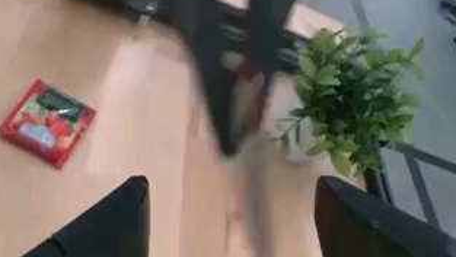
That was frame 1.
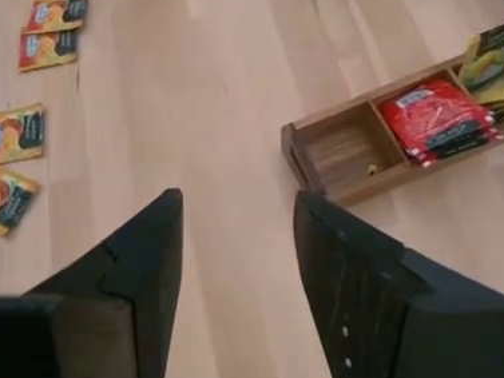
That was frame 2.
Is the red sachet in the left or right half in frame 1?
left
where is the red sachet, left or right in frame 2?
right
